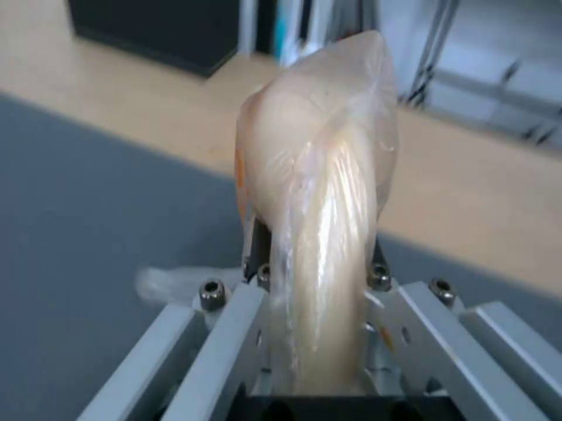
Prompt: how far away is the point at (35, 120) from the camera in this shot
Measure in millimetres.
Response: 250 mm from the camera.

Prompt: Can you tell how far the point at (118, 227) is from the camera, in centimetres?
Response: Roughly 19.5 cm from the viewpoint.

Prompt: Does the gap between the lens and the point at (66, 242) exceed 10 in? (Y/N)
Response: N

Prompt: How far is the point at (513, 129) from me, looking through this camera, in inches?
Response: Estimated at 96.7 in.

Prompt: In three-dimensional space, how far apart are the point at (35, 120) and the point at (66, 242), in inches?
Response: It's about 5.1 in.

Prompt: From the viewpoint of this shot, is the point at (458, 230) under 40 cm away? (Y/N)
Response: Y

